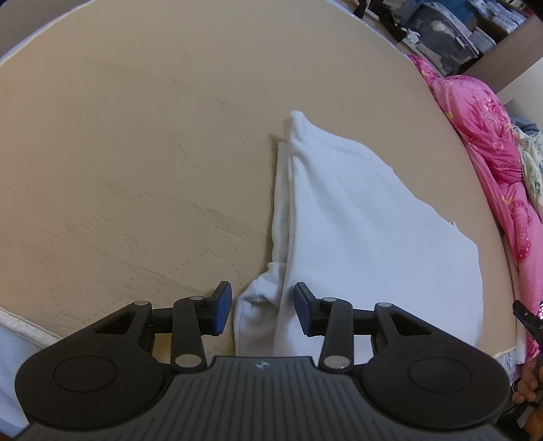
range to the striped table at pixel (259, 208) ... no striped table in view
viewer distance to pixel (393, 43) ... 138.8cm
more remote of the tan bed at pixel (136, 135) and pixel (279, 148) ... pixel (279, 148)
